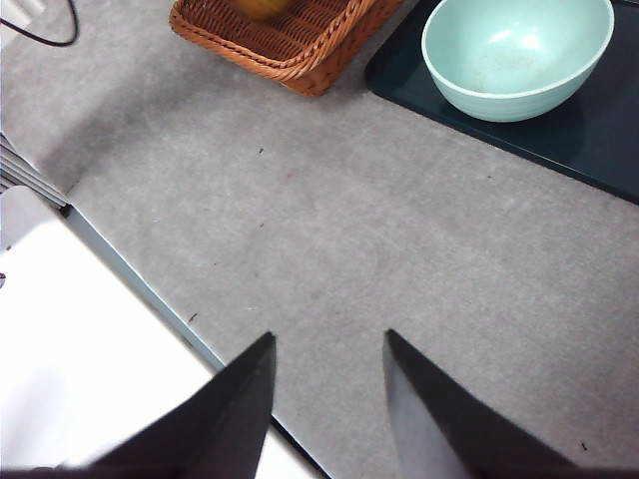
**If the image were rotated by four quarter turns, would the bowl at column 506, row 60 sit on the right or left?**
right

**In a right-to-left scan of the image, is the bowl at column 506, row 60 met after or before the midpoint?**
before

